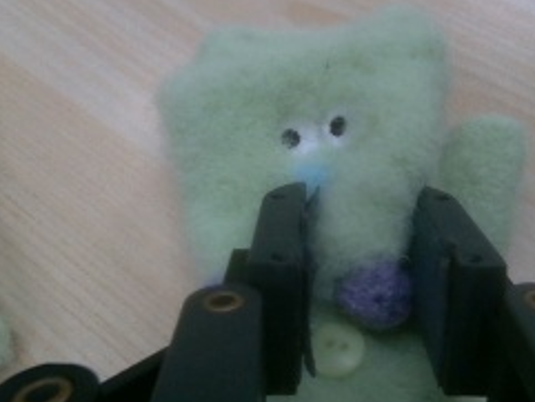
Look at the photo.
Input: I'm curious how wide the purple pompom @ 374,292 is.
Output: 12 mm
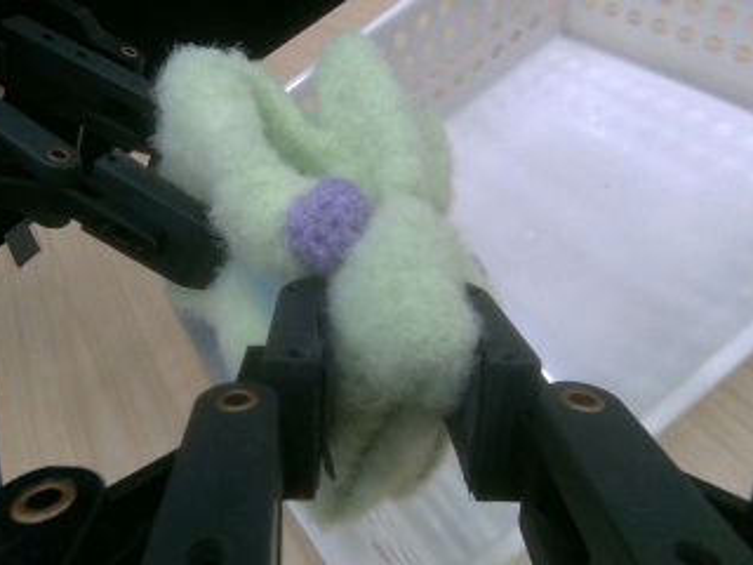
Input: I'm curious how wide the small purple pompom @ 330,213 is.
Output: 17 mm
